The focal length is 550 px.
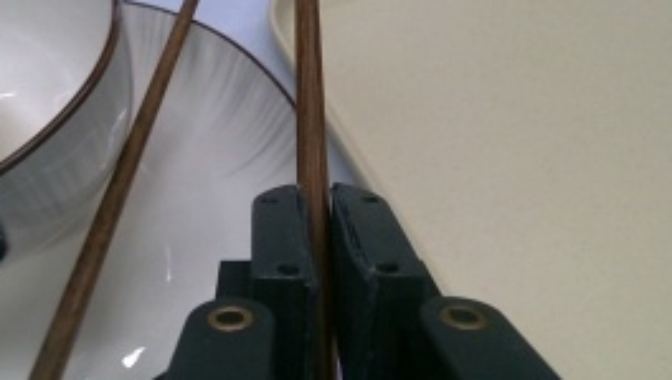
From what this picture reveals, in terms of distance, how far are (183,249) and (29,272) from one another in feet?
0.159

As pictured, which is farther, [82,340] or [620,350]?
[620,350]

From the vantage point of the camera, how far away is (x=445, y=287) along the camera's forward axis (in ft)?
0.571

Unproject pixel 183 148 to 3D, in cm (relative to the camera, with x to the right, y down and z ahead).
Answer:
(-5.3, -1.5, 18.8)

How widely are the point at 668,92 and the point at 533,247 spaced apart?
3.74 inches

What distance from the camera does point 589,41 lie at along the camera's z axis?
243 mm

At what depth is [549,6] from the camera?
253mm

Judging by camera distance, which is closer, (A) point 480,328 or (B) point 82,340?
(A) point 480,328

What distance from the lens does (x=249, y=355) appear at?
2.46 inches

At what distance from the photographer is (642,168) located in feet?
0.686

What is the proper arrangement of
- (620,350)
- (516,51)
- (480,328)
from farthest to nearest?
(516,51) > (620,350) > (480,328)

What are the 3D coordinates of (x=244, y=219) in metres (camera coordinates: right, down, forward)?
(-0.030, 0.009, 0.176)

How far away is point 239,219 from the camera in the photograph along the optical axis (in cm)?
17.6

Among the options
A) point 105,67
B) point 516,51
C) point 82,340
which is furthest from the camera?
point 516,51

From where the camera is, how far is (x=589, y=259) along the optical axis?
0.187 metres

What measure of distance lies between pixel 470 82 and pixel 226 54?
0.097 meters

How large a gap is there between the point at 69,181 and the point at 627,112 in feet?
0.655

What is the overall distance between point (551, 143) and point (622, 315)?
0.065 meters

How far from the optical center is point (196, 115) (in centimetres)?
19.2

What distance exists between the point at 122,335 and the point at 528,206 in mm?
138

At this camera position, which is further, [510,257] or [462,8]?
[462,8]

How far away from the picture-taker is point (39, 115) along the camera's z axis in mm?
168

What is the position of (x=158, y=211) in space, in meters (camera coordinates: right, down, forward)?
(-0.058, 0.007, 0.175)
